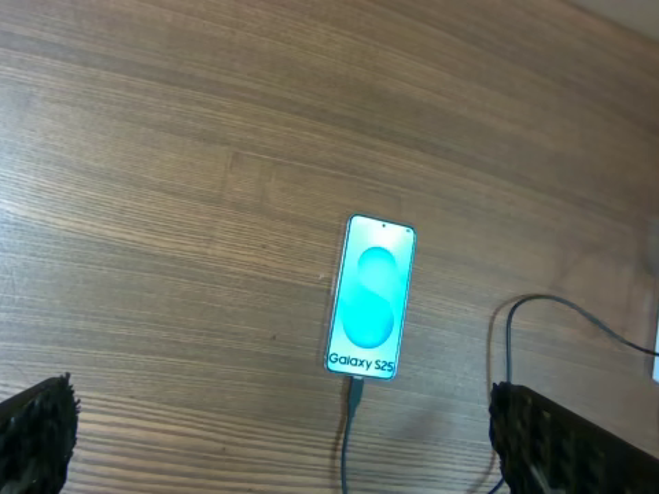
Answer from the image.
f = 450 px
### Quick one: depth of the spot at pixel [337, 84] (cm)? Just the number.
43.2

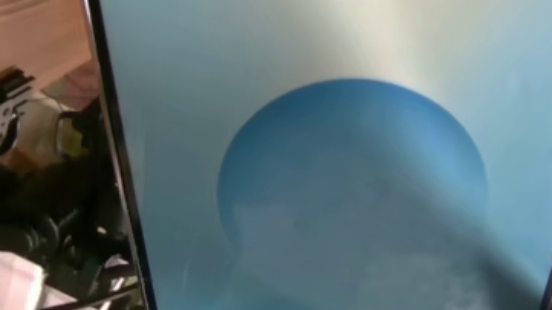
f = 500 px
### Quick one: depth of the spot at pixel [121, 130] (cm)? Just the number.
7.6

